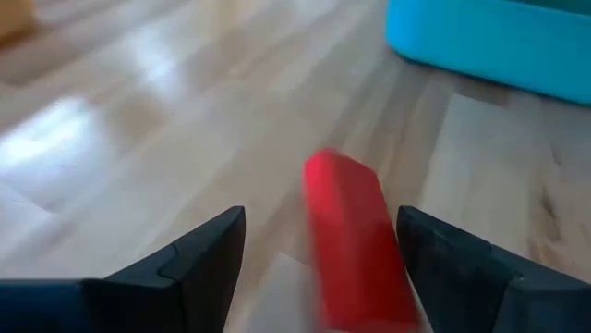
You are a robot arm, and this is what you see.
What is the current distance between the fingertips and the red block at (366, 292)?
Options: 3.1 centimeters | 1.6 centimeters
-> 3.1 centimeters
